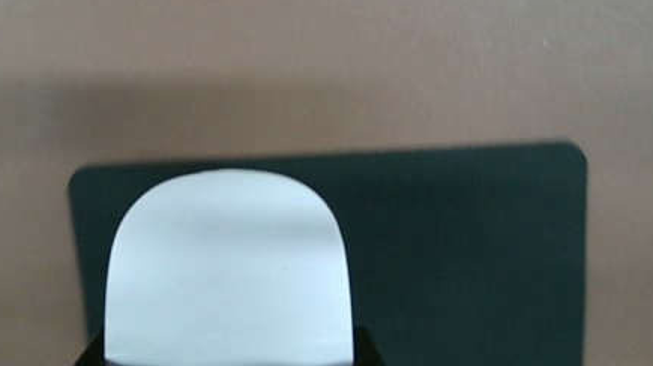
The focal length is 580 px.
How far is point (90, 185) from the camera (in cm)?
23.9
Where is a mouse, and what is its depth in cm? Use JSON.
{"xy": [230, 336], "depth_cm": 13.5}
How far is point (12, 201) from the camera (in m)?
0.246
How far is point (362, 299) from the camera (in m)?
0.239
